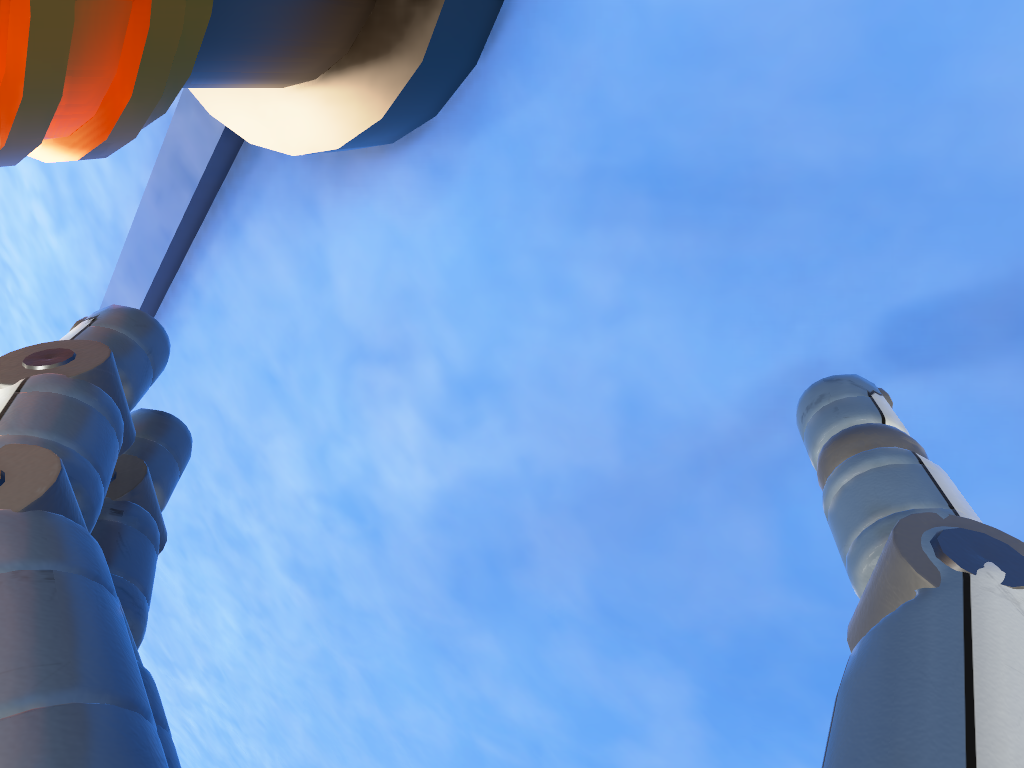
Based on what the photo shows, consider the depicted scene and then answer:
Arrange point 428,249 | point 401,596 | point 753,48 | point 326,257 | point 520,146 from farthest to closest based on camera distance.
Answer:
point 401,596, point 326,257, point 428,249, point 520,146, point 753,48

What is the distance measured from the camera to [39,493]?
0.207 ft

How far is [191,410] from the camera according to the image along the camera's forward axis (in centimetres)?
35.6

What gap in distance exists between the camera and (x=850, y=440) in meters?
0.107

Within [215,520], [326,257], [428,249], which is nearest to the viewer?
[428,249]

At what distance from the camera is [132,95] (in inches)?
4.46

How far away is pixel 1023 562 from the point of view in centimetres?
7.5

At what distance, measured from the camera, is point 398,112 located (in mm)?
173

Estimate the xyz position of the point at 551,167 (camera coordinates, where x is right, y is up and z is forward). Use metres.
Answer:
(0.012, 0.064, 0.175)

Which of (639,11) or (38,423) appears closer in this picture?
(38,423)

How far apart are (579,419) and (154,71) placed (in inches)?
5.83

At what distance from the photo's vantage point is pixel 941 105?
124 millimetres

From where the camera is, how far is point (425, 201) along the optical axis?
204 mm

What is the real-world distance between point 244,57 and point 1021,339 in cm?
19.4

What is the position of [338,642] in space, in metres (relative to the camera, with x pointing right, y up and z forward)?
(-0.108, -0.161, 0.370)

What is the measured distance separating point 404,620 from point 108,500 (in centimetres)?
24.5

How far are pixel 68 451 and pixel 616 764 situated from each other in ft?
0.893

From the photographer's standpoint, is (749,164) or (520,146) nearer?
(749,164)

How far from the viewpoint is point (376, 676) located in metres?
0.360

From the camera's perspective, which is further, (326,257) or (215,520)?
(215,520)

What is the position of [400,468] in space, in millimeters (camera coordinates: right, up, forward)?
(-51, -38, 269)

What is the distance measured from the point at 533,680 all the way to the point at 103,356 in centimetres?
24.4
